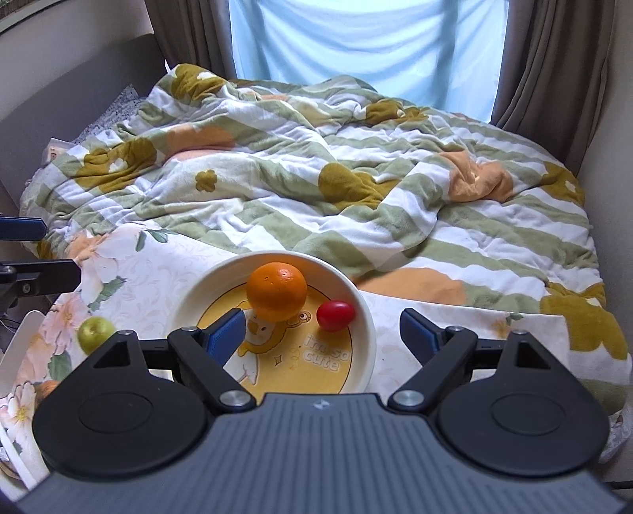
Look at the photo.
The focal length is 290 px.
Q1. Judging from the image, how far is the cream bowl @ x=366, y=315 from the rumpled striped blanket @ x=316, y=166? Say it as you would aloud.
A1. Fifty centimetres.

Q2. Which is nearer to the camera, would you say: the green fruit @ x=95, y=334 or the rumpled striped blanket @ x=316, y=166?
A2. The green fruit.

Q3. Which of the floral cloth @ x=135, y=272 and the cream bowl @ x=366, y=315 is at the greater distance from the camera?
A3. The floral cloth.

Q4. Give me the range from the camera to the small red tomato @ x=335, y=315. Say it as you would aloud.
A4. Twenty-six centimetres.

